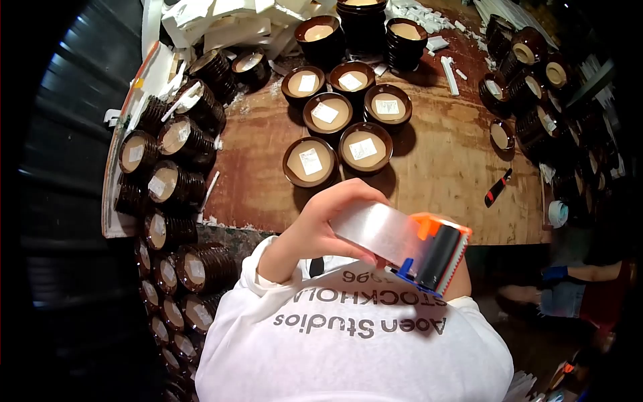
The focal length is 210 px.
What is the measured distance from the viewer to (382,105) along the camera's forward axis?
1.889ft

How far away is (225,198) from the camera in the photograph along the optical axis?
2.299 feet

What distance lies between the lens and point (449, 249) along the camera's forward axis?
5.53 inches

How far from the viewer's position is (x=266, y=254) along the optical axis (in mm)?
255

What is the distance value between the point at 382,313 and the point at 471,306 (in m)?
0.20

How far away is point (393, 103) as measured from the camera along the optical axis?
1.873 feet

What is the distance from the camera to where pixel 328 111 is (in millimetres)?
591

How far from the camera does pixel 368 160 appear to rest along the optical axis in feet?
1.87

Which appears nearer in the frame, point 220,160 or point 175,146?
point 175,146

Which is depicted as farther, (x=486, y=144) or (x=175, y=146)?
(x=486, y=144)

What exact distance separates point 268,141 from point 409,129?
0.50 metres

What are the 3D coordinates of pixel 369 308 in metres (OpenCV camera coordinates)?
(0.045, 0.126, 0.221)

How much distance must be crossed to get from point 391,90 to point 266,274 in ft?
1.88

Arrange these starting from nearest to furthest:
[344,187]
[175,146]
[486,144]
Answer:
[344,187], [175,146], [486,144]

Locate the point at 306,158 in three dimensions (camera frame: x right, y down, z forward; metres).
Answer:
(-0.074, -0.127, 0.583)

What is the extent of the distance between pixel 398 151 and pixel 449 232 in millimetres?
557

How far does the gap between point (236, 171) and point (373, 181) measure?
0.50 m

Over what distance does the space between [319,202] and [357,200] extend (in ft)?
0.12

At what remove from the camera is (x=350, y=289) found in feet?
0.83

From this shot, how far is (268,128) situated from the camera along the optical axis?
71.2cm

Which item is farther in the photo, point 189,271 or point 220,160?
point 220,160

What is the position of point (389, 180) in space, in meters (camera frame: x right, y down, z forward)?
(0.189, -0.074, 0.649)

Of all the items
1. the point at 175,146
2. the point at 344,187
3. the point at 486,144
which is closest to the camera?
the point at 344,187
